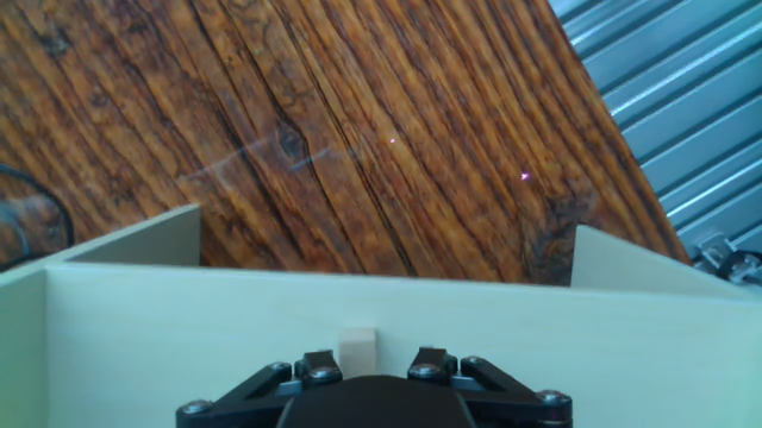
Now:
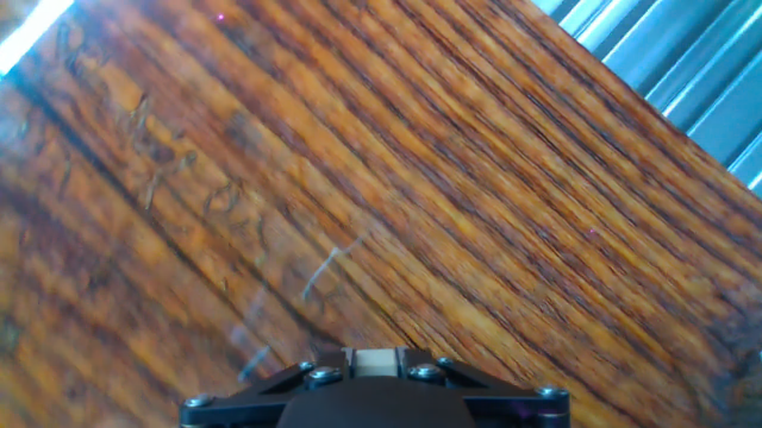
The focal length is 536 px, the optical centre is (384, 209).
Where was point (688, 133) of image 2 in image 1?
[583, 61]
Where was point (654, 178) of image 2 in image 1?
[549, 85]
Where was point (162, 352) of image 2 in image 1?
[169, 94]
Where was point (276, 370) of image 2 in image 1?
[247, 133]
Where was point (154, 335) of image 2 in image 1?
[166, 80]
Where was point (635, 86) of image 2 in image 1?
[559, 14]
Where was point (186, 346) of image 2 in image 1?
[187, 95]
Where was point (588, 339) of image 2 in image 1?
[467, 180]
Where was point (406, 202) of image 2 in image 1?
[375, 44]
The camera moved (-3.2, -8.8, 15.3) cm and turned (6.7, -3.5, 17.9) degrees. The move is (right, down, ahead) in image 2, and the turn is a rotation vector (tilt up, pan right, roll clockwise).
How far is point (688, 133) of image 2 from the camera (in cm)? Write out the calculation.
Same point in image 1: (583, 61)
Lens distortion: small
Without the rotation = (583, 61) rotated by (-6.7, 3.5, -17.9) degrees = (568, 65)
Parallax in x = 568 - 688 = -120 px
Pixels from centre = 568 - 384 = 184 px
Depth = (focal length × move right - pixels from centre × move ahead) / parallax = (536 × (-3.2) - 184 × 15.3) / (-120) = (-1715.2 - 2815.2) / (-120) = -4530.4 / (-120) = 37.8 cm
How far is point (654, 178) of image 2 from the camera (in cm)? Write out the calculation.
Same point in image 1: (549, 85)
Lens distortion: small
Without the rotation = (549, 85) rotated by (-6.7, 3.5, -17.9) degrees = (544, 98)
Parallax in x = 544 - 654 = -110 px
Pixels from centre = 544 - 384 = 160 px
Depth = (focal length × move right - pixels from centre × move ahead) / parallax = (536 × (-3.2) - 160 × 15.3) / (-110) = (-1715.2 - 2448) / (-110) = -4163.2 / (-110) = 37.8 cm
